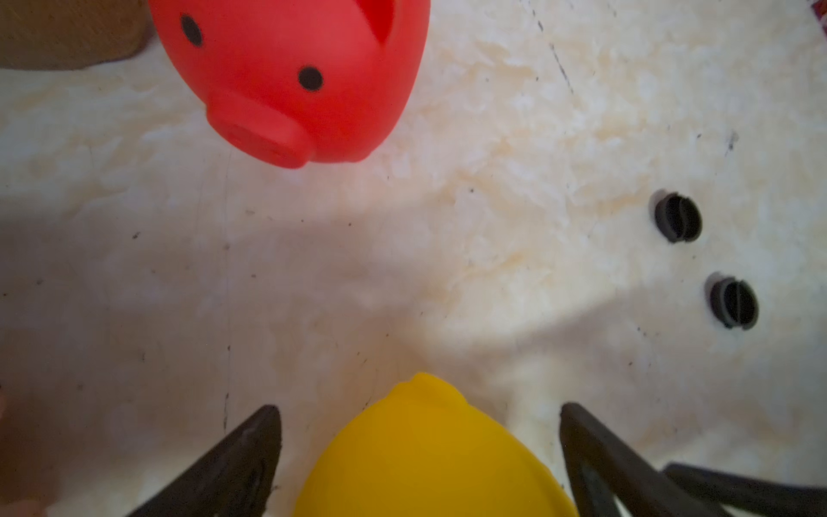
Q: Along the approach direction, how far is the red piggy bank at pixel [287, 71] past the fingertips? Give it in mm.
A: 46 millimeters
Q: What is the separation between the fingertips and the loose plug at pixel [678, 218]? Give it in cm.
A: 23.5 centimeters
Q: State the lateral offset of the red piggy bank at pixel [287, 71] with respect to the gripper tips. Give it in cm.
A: 4.2 centimeters left
